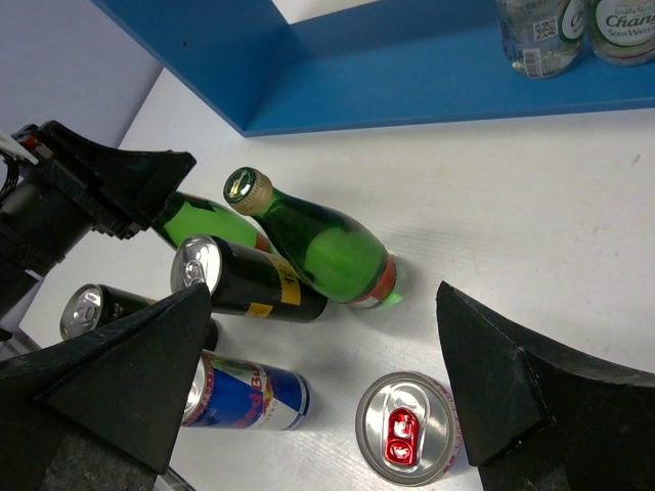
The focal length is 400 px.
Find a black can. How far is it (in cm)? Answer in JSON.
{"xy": [251, 281], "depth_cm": 30.3}
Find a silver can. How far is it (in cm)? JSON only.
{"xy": [407, 432], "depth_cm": 19.0}
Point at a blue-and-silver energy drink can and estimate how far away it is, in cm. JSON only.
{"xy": [235, 393], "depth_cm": 28.9}
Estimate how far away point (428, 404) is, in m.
0.192
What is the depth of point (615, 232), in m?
0.299
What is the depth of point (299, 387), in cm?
35.7
